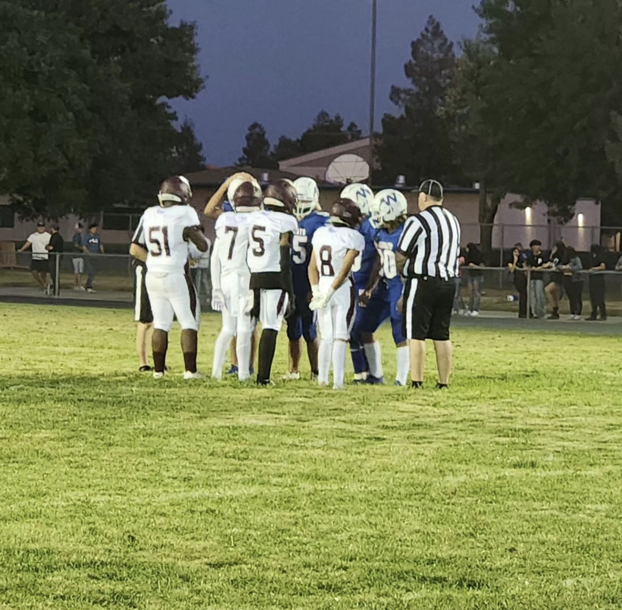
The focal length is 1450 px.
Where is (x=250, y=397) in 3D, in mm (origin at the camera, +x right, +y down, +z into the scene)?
(-547, 832, 13062)

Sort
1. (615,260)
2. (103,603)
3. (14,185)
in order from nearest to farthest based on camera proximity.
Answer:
(103,603) < (615,260) < (14,185)

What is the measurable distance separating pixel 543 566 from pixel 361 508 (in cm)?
155

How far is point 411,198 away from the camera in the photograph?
62.6m

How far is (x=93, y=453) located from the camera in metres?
9.68

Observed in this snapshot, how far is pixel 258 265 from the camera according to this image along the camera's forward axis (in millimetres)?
13883

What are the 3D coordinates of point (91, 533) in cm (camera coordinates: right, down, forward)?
(-108, 113, 715)

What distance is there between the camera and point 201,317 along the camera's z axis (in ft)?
86.9

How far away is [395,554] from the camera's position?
678 centimetres

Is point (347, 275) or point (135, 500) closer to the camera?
point (135, 500)

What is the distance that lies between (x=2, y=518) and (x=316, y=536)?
1.66 m

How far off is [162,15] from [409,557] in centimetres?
4583

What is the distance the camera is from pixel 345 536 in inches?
282

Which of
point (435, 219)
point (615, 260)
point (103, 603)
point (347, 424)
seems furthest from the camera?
point (615, 260)

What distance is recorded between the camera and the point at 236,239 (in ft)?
46.4

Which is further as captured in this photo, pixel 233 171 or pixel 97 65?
pixel 233 171

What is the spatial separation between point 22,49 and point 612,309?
70.3ft

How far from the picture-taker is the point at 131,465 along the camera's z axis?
30.3 ft

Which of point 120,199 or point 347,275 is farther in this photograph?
point 120,199

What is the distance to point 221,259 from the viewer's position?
46.8 ft

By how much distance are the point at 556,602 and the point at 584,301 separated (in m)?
26.3

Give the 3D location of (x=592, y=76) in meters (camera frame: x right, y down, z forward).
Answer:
(9.06, -7.34, 46.75)

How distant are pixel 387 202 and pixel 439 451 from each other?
4.70 metres
